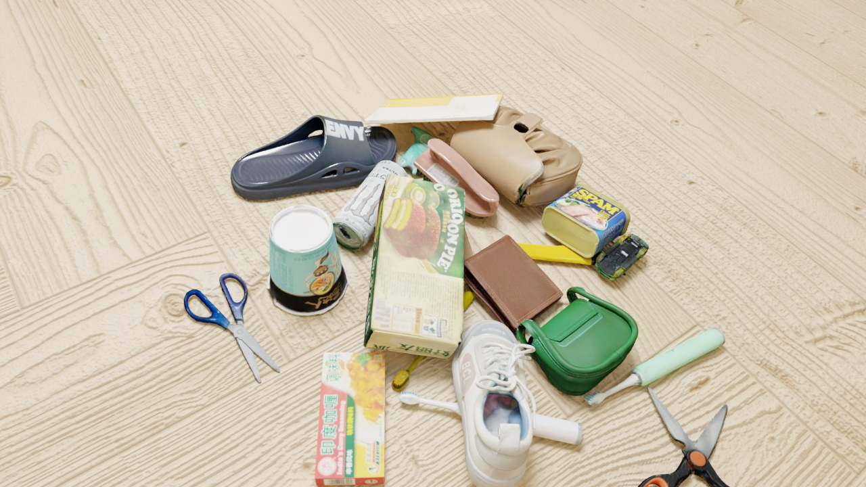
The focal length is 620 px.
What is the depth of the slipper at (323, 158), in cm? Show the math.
Edges: (231, 168), (396, 142)
True size across the view ≈ 25.7 cm
Size in the image = √((396 − 231)² + (168 − 142)²) = 167 px
Distance from the camera = focal length × true size / size in the image = 620 × 25.7 / 167 = 95.4 cm
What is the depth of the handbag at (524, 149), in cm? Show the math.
Edges: (459, 122), (554, 200)
True size across the view ≈ 19.4 cm
Size in the image = √((554 − 459)² + (200 − 122)²) = 123 px
Distance from the camera = focal length × true size / size in the image = 620 × 19.4 / 123 = 97.8 cm
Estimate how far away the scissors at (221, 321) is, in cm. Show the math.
Edges: (231, 273), (276, 371)
True size across the view ≈ 13.8 cm
Size in the image = √((276 − 231)² + (371 − 273)²) = 108 px
Distance from the camera = focal length × true size / size in the image = 620 × 13.8 / 108 = 79.2 cm
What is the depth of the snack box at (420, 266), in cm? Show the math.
Edges: (430, 181), (412, 354)
True size across the view ≈ 22.9 cm
Size in the image = √((430 − 412)² + (354 − 181)²) = 174 px
Distance from the camera = focal length × true size / size in the image = 620 × 22.9 / 174 = 81.6 cm
